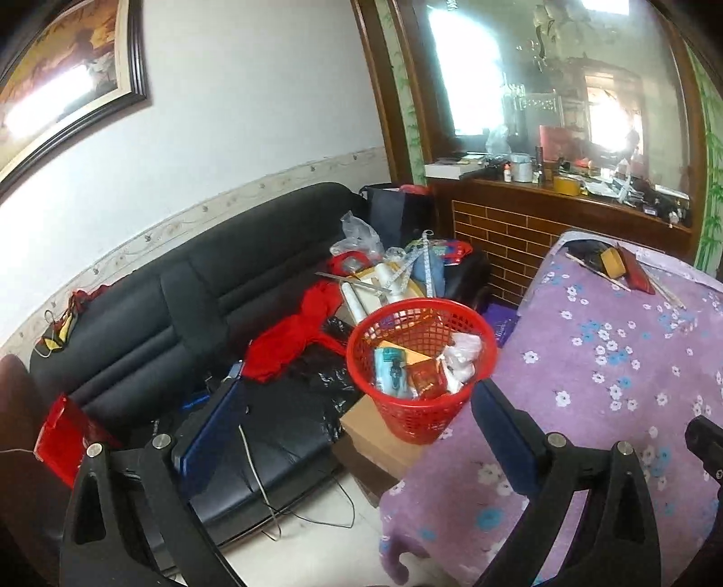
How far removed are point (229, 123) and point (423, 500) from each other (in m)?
1.478

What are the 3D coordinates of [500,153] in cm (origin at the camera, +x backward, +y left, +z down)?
(-100.7, -63.8, -66.9)

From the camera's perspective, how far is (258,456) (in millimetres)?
647

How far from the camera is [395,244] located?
1214 millimetres

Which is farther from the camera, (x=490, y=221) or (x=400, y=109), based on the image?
(x=400, y=109)

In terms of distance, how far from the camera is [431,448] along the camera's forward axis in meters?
0.276

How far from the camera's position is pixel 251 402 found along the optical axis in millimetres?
795

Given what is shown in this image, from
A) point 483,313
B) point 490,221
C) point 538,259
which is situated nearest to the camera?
point 538,259

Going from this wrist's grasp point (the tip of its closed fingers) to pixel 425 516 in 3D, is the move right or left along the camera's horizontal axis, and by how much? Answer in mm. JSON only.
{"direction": "right", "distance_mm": 65}

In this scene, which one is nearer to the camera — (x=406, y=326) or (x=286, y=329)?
(x=406, y=326)

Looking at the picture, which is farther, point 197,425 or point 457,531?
point 457,531

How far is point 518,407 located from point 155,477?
0.353 m

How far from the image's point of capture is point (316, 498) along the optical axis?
0.831m

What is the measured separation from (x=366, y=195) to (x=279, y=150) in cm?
50.9

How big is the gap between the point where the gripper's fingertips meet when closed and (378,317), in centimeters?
30.8

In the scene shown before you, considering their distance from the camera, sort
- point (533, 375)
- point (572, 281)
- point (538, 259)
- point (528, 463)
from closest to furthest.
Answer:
1. point (528, 463)
2. point (533, 375)
3. point (572, 281)
4. point (538, 259)

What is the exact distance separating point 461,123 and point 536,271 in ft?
2.656

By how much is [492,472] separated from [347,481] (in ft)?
2.740

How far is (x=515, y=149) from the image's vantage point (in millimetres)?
945

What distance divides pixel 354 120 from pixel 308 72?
0.422 metres

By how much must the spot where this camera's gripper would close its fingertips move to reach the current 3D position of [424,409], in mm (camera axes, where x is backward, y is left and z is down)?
(-160, -74, 86)

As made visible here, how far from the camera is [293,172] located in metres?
1.286

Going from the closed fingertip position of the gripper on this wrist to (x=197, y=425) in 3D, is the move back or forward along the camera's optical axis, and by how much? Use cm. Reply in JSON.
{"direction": "back", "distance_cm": 5.7}

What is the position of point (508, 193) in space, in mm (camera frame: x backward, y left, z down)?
(-920, -583, -424)

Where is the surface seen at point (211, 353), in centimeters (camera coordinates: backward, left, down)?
(-92.4, 55.6, 19.3)

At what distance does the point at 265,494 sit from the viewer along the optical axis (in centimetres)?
58.7

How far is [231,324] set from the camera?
980 mm
